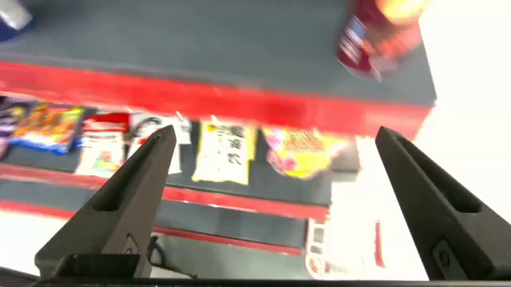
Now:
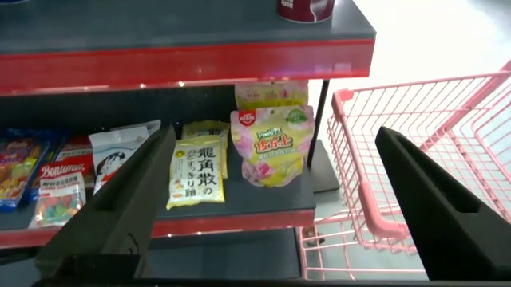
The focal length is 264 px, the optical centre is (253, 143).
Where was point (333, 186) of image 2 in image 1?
[355, 167]
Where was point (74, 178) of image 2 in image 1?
[113, 137]
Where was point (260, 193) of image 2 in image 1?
[283, 180]
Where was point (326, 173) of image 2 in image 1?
[352, 157]
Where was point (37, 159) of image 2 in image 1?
[83, 109]
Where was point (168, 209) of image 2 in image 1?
[192, 180]
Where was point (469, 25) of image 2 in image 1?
out of view
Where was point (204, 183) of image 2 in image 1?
[230, 162]
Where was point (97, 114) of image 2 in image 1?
hidden
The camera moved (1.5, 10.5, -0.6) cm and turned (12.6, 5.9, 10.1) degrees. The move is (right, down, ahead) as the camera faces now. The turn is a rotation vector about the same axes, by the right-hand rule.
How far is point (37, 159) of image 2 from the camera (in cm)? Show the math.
Match in image 1: (83, 109)
Lens distortion: small
With the camera's turn undone = (83, 109) rotated by (-12.6, -5.9, -10.1) degrees = (42, 202)
Parallax in y = 202 - 159 = 43 px
Pixels from centre = 202 - 143 = 59 px
Depth = (focal length * move down - pixels from centre * move ahead) / parallax = (264 * 10.5 - 59 * (-0.6)) / 43 = (2772 - (-35.4)) / 43 = 2807.4 / 43 = 65.3 cm
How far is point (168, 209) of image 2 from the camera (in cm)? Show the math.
Match in image 1: (192, 180)
Lens distortion: small
With the camera's turn undone = (192, 180) rotated by (-12.6, -5.9, -10.1) degrees = (171, 258)
Parallax in y = 258 - 209 = 49 px
Pixels from centre = 258 - 143 = 115 px
Depth = (focal length * move down - pixels from centre * move ahead) / parallax = (264 * 10.5 - 115 * (-0.6)) / 49 = (2772 - (-69)) / 49 = 2841 / 49 = 58.0 cm
